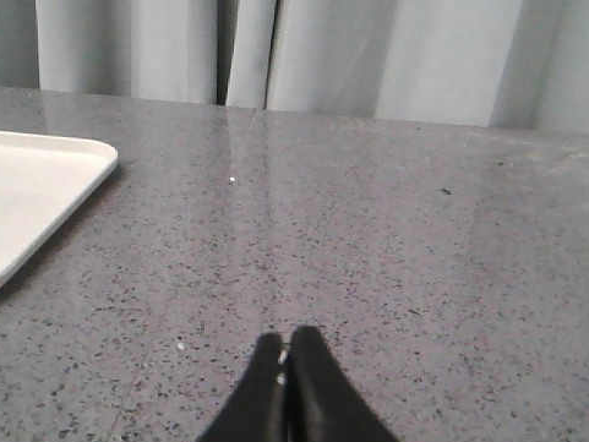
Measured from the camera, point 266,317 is 293mm away.
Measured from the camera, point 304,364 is 97mm away.
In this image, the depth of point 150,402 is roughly 236mm.
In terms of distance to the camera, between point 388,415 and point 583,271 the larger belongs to point 583,271.
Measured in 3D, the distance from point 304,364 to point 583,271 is 314mm.
